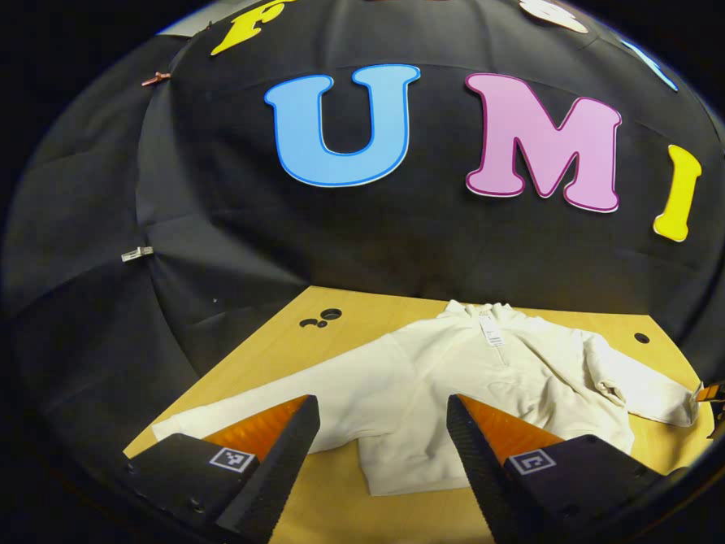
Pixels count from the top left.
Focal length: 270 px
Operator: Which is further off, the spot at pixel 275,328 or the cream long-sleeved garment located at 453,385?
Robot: the spot at pixel 275,328
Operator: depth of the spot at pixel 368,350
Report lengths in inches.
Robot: 19.1 in
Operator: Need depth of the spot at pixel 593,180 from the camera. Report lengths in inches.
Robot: 13.1 in
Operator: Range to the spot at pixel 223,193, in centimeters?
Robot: 64.3 cm
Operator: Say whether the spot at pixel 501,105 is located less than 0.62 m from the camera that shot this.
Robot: yep
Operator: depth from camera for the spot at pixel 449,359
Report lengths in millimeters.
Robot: 437 mm
